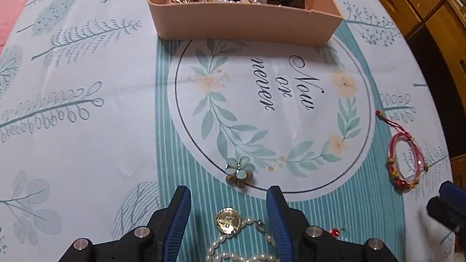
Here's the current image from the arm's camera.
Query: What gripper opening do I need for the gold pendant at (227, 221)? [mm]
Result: ~19 mm
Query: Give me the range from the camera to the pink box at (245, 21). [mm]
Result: ~172 mm
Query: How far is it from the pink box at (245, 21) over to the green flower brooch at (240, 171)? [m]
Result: ~0.129 m
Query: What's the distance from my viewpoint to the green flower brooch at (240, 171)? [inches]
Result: ~6.3 in
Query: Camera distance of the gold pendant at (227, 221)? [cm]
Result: ~14.6 cm
